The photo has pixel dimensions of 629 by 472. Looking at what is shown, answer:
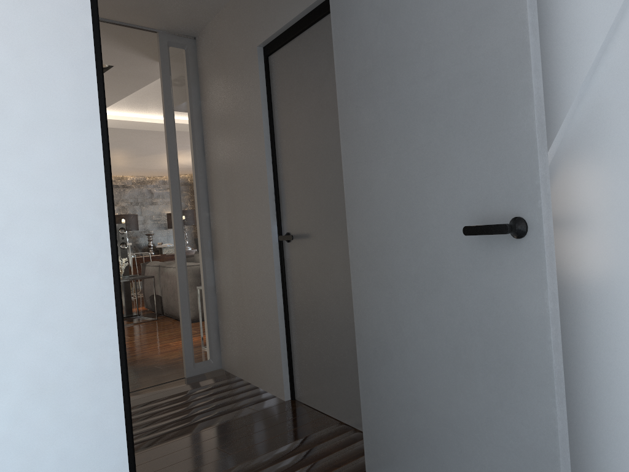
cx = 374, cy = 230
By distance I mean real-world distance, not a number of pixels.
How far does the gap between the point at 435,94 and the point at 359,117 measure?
1.38 feet

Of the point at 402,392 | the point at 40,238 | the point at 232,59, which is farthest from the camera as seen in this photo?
the point at 232,59

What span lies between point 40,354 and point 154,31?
10.3 feet

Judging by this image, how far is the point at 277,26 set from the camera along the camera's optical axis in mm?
2943

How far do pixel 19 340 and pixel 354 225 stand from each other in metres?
1.16

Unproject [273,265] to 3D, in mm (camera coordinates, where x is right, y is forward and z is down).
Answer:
(-593, 3193, 204)

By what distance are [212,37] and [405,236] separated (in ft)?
8.64

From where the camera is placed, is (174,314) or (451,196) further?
(174,314)

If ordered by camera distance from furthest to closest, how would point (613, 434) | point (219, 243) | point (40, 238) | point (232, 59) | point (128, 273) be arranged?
point (128, 273), point (219, 243), point (232, 59), point (613, 434), point (40, 238)

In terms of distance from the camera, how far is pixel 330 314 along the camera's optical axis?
280 centimetres

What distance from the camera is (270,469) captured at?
7.50ft

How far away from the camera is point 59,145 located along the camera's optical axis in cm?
139

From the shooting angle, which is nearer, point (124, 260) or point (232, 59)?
point (232, 59)

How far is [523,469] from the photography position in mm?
1513

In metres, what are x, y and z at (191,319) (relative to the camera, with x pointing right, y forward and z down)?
(-1.33, 3.96, 0.65)

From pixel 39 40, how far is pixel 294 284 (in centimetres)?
195

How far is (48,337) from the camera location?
1.36m

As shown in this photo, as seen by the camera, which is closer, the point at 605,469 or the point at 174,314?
the point at 605,469

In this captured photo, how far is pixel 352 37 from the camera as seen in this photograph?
2041 millimetres

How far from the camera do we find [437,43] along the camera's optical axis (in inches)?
65.9

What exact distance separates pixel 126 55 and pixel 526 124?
3912 mm

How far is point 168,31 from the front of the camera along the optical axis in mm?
3890

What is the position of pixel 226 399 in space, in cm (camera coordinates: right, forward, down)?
(-91, 332, 104)
